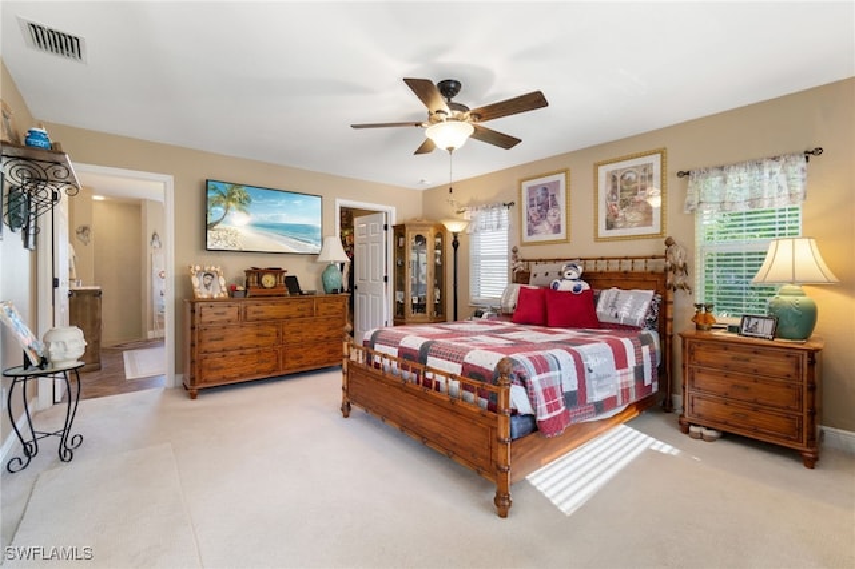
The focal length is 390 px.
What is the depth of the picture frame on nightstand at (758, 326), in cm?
287.5
